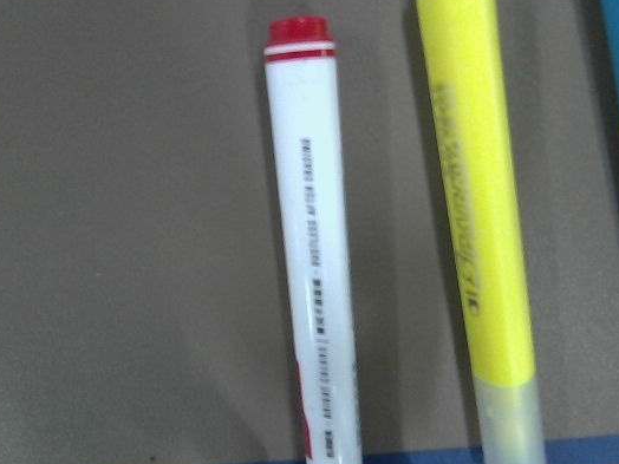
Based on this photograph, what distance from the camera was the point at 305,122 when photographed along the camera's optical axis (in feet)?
0.395

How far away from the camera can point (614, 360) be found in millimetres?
146

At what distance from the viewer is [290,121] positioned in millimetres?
121

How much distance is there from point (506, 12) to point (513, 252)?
54 millimetres

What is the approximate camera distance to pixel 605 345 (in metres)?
0.145

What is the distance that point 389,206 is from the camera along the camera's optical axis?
0.453ft

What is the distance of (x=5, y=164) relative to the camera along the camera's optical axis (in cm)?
14.0

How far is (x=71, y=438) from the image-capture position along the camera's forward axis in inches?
6.35

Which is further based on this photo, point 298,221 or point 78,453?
point 78,453

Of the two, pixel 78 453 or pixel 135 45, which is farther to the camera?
pixel 78 453

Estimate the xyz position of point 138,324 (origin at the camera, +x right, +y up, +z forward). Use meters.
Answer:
(-0.047, -0.025, 0.150)

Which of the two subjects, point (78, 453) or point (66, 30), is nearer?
point (66, 30)

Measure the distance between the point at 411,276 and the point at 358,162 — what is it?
33 mm

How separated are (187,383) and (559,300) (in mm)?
103

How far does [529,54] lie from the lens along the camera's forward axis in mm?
127

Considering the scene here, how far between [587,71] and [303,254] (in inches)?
3.08

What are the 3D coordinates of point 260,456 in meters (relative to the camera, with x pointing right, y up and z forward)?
(-0.014, -0.065, 0.159)

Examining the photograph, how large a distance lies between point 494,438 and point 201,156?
4.04 inches

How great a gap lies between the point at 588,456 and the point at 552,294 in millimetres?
51

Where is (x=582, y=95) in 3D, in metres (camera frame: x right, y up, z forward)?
(0.064, 0.032, 0.128)

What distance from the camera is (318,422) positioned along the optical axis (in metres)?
0.140
